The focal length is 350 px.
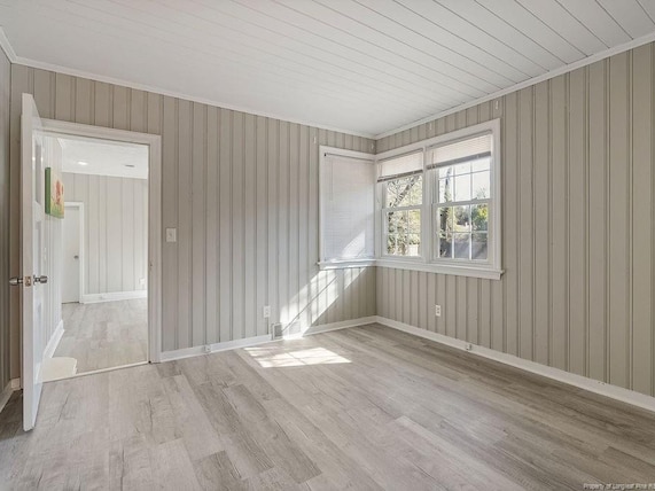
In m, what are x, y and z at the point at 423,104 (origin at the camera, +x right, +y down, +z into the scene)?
(0.99, -1.43, 3.55)

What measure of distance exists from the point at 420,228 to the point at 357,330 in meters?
1.47

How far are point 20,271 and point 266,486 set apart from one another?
2.45m

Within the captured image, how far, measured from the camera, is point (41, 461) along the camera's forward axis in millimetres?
1885

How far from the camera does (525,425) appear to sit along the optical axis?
213 centimetres

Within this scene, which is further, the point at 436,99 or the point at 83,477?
the point at 436,99

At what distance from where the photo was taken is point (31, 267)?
2136mm

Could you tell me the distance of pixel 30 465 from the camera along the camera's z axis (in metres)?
1.86

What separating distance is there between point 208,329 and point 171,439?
1541mm

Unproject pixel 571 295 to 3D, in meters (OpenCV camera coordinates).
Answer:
(1.93, 0.39, 2.71)

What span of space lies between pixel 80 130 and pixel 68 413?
2.15 m

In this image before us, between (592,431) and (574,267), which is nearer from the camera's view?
(592,431)

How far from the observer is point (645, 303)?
2.33 metres

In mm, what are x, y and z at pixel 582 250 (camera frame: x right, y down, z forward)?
(1965, 39, 2642)

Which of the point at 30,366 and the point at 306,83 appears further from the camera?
the point at 306,83

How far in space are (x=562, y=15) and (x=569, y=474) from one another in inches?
100

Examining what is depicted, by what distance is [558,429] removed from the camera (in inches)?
81.7

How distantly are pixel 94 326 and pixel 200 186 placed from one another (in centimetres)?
286

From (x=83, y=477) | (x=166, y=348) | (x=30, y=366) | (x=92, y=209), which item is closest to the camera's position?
(x=83, y=477)

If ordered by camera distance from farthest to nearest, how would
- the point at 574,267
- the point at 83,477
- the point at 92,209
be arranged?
the point at 92,209
the point at 574,267
the point at 83,477

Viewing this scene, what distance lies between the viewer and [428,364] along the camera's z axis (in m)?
3.18

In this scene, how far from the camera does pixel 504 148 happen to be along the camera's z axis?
10.4 ft

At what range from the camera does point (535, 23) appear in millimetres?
2155
